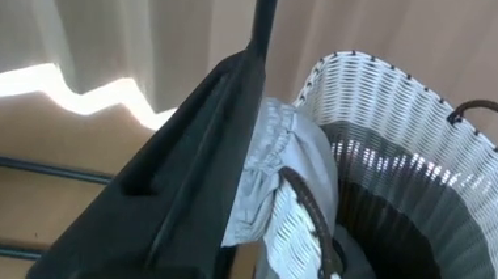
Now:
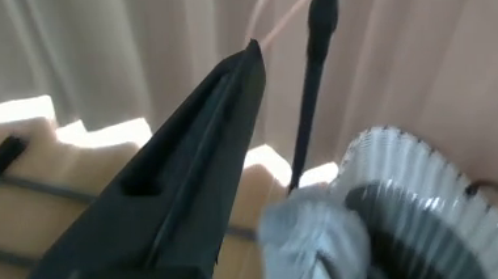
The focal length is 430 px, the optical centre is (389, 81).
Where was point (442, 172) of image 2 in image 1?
[424, 94]
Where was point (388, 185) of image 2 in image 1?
[356, 122]
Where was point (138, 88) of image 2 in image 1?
[42, 15]
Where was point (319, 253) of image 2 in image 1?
[286, 168]
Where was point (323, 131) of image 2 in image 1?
[276, 73]
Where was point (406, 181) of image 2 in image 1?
[379, 113]
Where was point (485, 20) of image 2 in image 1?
out of view
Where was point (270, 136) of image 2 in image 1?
hidden
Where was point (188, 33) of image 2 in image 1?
out of view
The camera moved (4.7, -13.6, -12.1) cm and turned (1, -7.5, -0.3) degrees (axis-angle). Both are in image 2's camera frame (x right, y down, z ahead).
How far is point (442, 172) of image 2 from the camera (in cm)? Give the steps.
In image 1: (424, 94)
Lens distortion: small
Without the rotation = (424, 94) rotated by (-1, 7.5, 0.3) degrees = (482, 102)
Shift in y = 102 - 172 = -70 px
Pixels from centre = 102 - 81 = 21 px
Depth = (focal length × move down - pixels from centre × move ahead) / shift = (430 × (-13.6) - 21 × (-12.1)) / (-70) = (-5848 - (-254.1)) / (-70) = -5593.9 / (-70) = 79.9 cm
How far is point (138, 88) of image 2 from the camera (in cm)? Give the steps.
In image 1: (42, 15)
Lens distortion: too large to triangulate
Depth ≈ 103.0 cm
